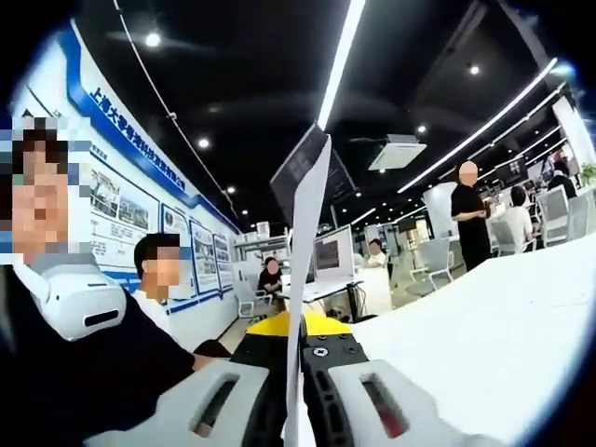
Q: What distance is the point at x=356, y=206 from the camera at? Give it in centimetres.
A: 537.0 cm
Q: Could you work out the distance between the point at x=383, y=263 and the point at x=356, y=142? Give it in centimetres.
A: 208.9 cm
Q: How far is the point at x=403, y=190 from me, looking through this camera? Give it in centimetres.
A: 509.0 cm
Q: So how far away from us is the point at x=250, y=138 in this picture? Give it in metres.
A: 2.629 m
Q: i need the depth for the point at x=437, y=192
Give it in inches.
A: 202.9 in
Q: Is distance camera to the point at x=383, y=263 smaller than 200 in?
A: Yes
